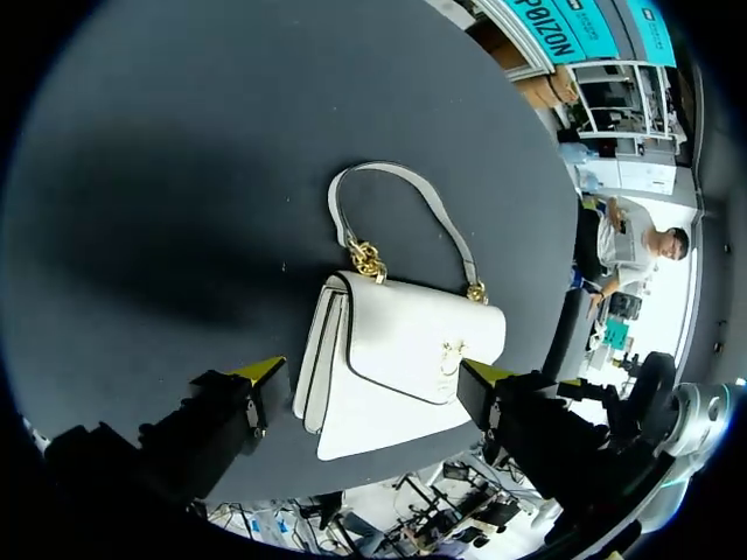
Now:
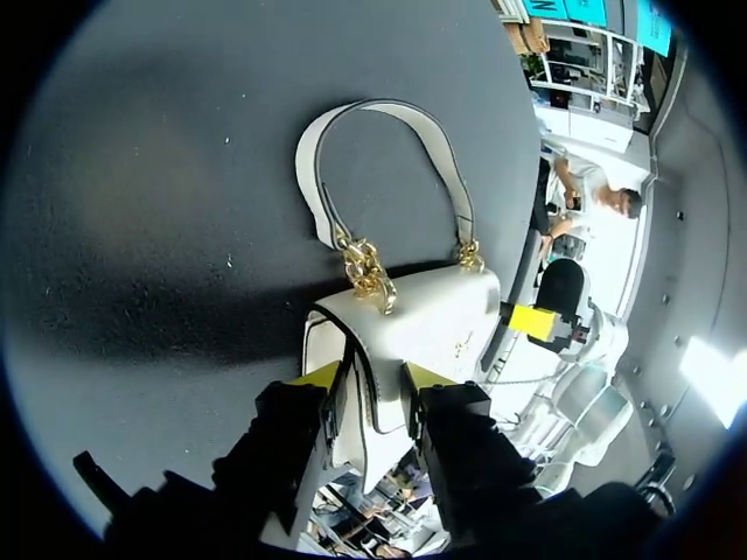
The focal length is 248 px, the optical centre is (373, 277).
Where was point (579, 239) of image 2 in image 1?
[635, 297]
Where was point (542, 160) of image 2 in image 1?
[591, 216]
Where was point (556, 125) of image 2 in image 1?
[607, 177]
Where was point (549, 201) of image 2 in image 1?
[601, 258]
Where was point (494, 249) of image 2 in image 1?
[520, 300]
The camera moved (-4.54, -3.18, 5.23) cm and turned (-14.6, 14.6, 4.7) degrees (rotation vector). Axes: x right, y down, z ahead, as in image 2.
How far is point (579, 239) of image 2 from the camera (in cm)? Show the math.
Match in image 1: (635, 297)
Lens distortion: too large to triangulate
Estimated depth ≈ 319.4 cm
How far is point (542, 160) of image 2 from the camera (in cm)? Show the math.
Match in image 1: (591, 216)
Lens distortion: too large to triangulate
Estimated depth ≈ 115.1 cm
